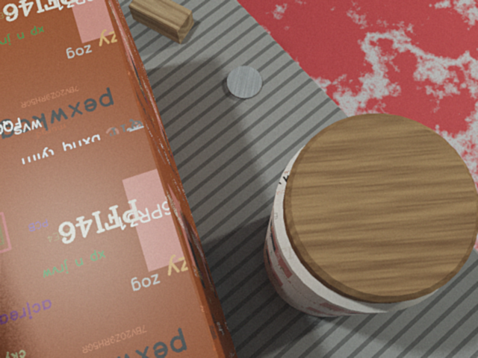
Question: Which one is less deep in the scene, the jar located at (370, 218) or the coin located at (244, 82)?
Answer: jar

Question: Are the camera and the block located at (163, 17) more than 30 inches apart?
Answer: No

Question: In this picture, how far from the camera is the spot at pixel (342, 299)? Answer in inches. Number only.
Answer: 7.4

Question: Checking: how far is the spot at pixel (223, 59) from my camera right now? Answer in inches. Number only.
Answer: 14.0

Question: From the camera's point of view, how much farther is the spot at pixel (178, 22) than the spot at pixel (48, 49)? Answer in inches. Number only.
Answer: 6.4

Question: What's the camera depth reading for the spot at pixel (124, 57)? Answer in inches. Number only.
Answer: 7.1

Question: Estimate the distance from the camera to the spot at pixel (337, 183). Answer in inches. Number only.
Answer: 7.1

